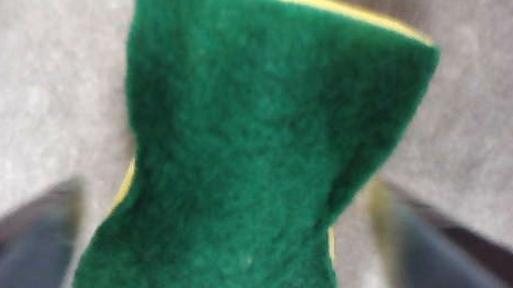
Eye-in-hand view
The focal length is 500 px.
Question: How far off is the sponge at (x=252, y=159) from whoever took this picture?
A: 1.8 in B: 4.4 in C: 2.8 in D: 1.2 in
Answer: B

Question: Horizontal and vertical move so the jaws point at the sponge at (x=252, y=159)?
Answer: Right by 0.2 in, then up by 0.7 in.

